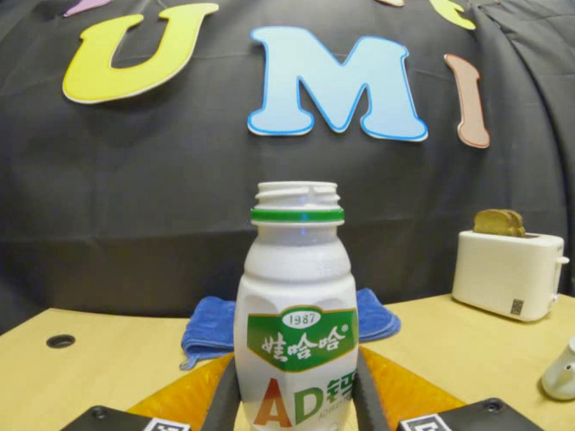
(1) point (x=351, y=339) or point (x=397, y=335) nearer to camera
Solution: point (x=351, y=339)
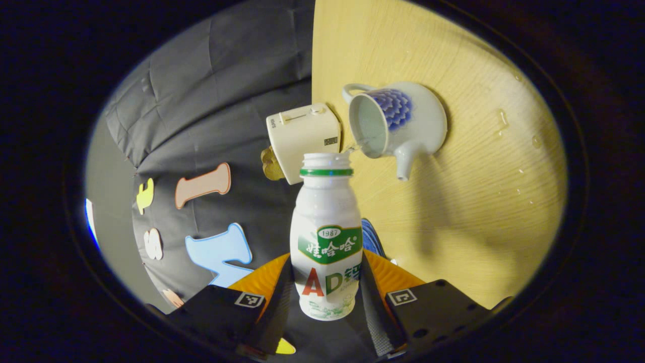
(2) point (x=404, y=165) or point (x=327, y=185) nearer to camera
Solution: point (x=327, y=185)
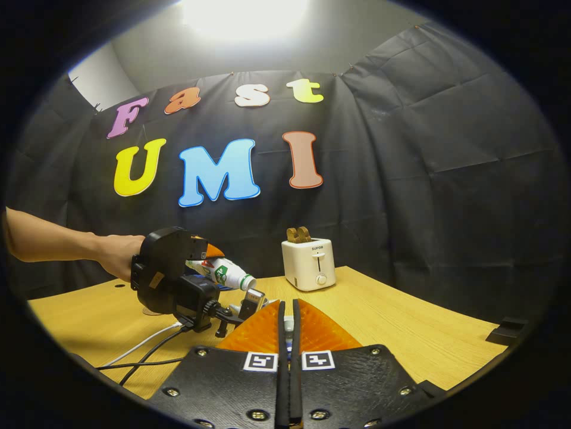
(3) point (x=381, y=263) or the cream toaster at pixel (x=309, y=263) nearer to camera
Solution: cream toaster at pixel (x=309, y=263)
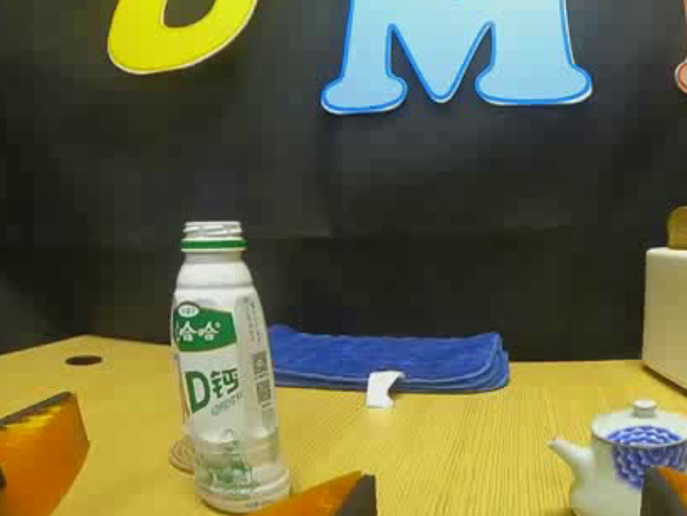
(4) the folded blue towel at pixel (x=390, y=360) or point (x=598, y=476) nearer to camera
Solution: point (x=598, y=476)
